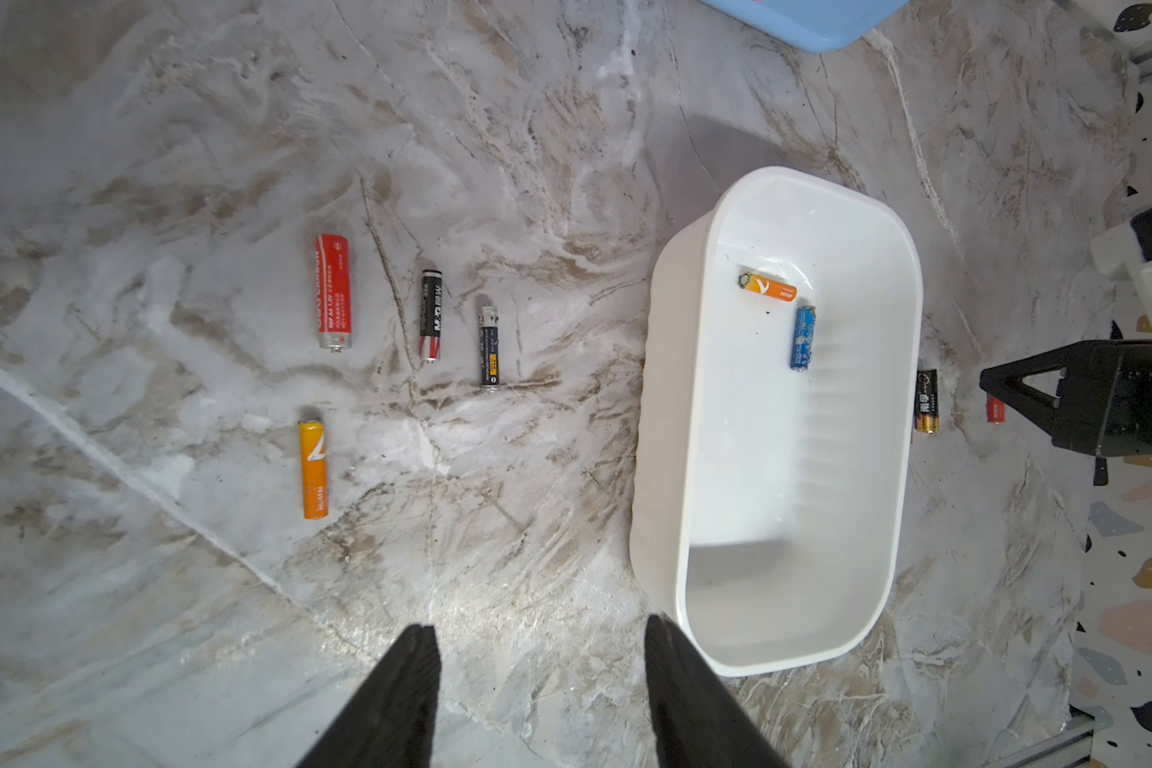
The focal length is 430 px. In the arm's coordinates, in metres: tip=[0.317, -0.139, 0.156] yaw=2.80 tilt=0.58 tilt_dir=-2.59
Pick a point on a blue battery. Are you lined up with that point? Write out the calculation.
Blue battery: pixel (803, 338)
Going straight down, the gripper lands at: (440, 493)
Offset right in the picture ≈ 0.244 m
Offset up in the picture ≈ 0.084 m
Picture right, in the arm's axes = (cos(yaw), sin(yaw)) = (cos(2.80), sin(2.80)) = (-0.942, 0.335)
Picture up, in the arm's axes = (-sin(yaw), cos(yaw)) = (-0.335, -0.942)
Move = offset right × picture right + offset up × picture up = 0.244 × (-0.942, 0.335) + 0.084 × (-0.335, -0.942) = (-0.258, 0.003) m
New position = tip + move = (0.317, -0.139) + (-0.258, 0.003) = (0.059, -0.136) m
Distance to move = √((-0.258)² + 0.003²) = 0.258 m
Lined up (within 0.02 m)? 0.258 ≥ 0.02, so no
